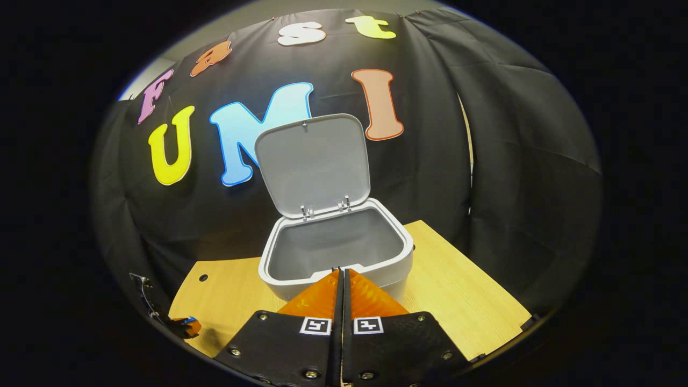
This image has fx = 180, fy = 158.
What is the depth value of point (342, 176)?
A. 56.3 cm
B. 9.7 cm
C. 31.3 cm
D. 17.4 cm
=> C.
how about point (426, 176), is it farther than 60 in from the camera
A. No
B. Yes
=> A.
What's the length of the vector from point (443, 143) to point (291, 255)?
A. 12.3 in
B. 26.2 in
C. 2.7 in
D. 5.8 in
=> B.
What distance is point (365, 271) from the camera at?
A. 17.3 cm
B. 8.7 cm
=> A.
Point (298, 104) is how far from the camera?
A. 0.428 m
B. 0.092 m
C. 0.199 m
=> A.
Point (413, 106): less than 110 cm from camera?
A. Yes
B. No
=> A.
